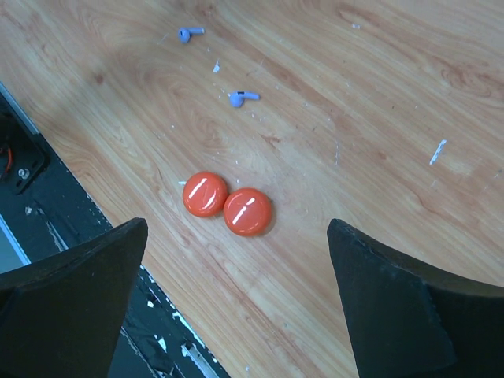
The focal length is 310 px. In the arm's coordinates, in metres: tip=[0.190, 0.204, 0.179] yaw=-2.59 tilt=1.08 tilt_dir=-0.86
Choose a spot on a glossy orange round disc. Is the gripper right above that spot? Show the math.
Glossy orange round disc: pixel (205, 190)
Where the gripper would land: (289, 238)
Error right in the image ≈ -0.083 m
Error up in the image ≈ 0.048 m
Image right, in the arm's axes = (cos(yaw), sin(yaw)) = (cos(-2.59), sin(-2.59)) = (-0.852, -0.524)
Image up, in the arm's axes = (-sin(yaw), cos(yaw)) = (0.524, -0.852)
Move = error right * image right + error up * image up = -0.083 * (-0.852, -0.524) + 0.048 * (0.524, -0.852) = (0.096, 0.003) m
Target = tip + move = (0.190, 0.204) + (0.096, 0.003) = (0.286, 0.207) m
Distance to move = sqrt(0.096^2 + 0.003^2) = 0.096 m
Lined up (within 0.02 m)? 0.096 >= 0.02, so no
